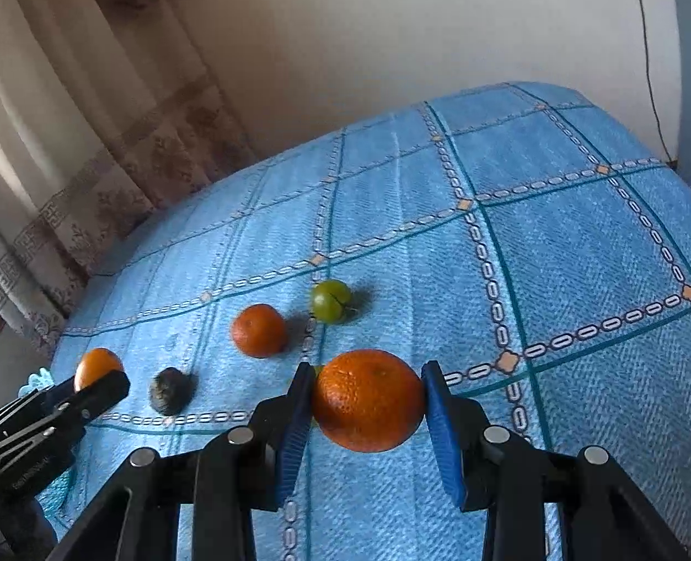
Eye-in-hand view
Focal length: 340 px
Question: How far is the point at x=508, y=37 from me, looking through this camera?
Answer: 0.755 meters.

Question: How far from the camera would you say the green fruit at x=332, y=300 is?
Answer: 0.215 meters.

Question: Tell me if the point at x=95, y=405 is farther away than the dimpled orange at x=369, y=400. True or false?
Answer: True.

Question: distance from the dimpled orange at x=369, y=400 to the green fruit at x=332, y=300?
Answer: 0.120 meters.

Question: is the point at x=438, y=328 closer than 0.1 meters to the camera
True or false?
Answer: False.

